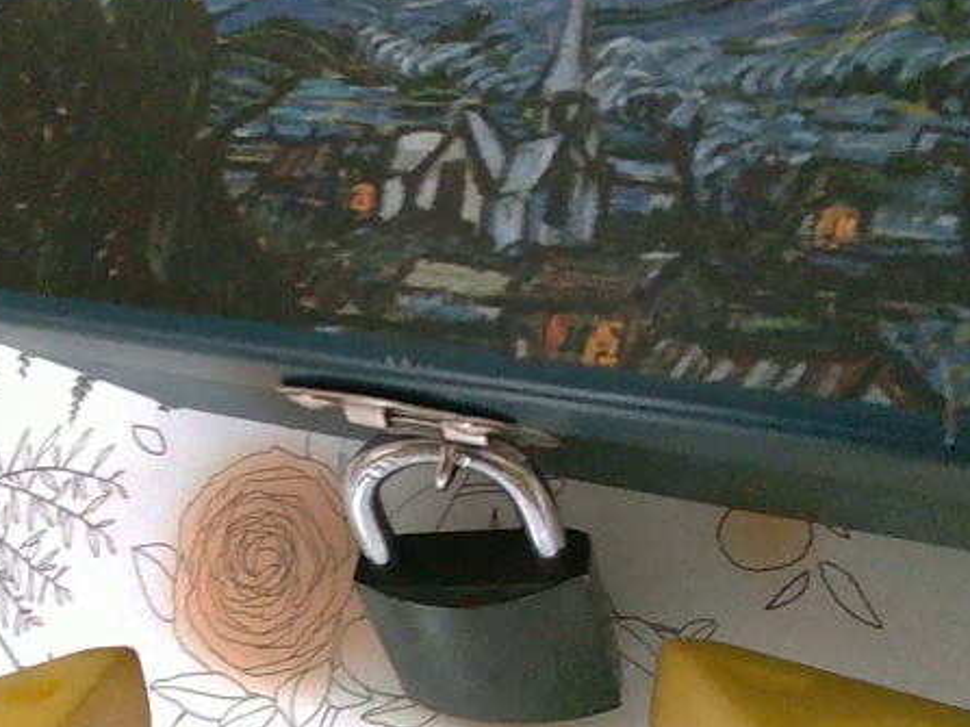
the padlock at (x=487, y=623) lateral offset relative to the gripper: 1.1 centimeters to the right.
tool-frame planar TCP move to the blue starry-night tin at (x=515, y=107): 0.9 centimeters to the right, 6.2 centimeters up.
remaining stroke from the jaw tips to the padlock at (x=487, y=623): 1.2 centimeters.
